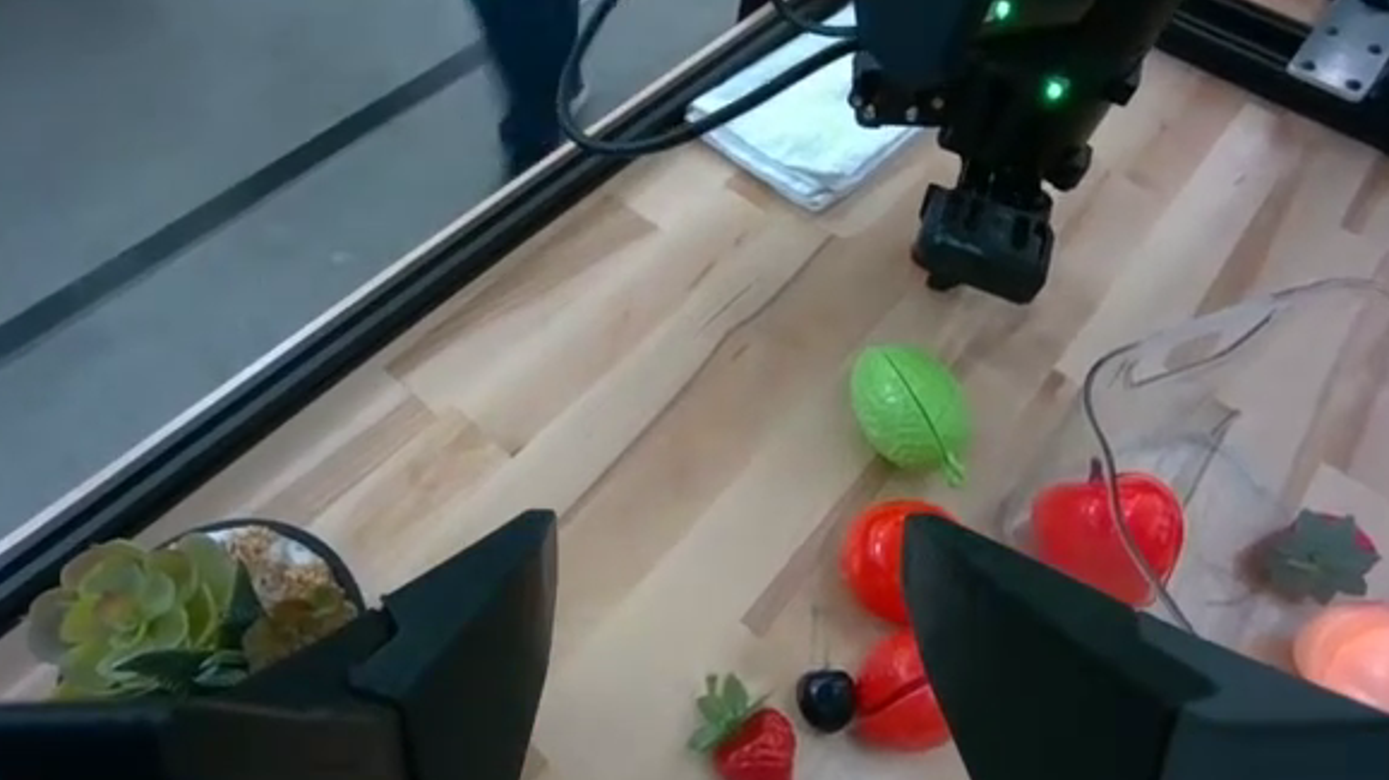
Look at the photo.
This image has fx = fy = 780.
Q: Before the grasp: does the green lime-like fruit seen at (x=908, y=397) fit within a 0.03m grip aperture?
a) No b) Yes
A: a) No
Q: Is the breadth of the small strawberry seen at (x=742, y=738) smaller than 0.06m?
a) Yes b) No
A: a) Yes
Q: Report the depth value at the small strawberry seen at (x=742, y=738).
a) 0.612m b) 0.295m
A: b) 0.295m
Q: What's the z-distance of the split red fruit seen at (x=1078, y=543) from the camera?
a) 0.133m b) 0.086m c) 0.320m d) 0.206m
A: c) 0.320m
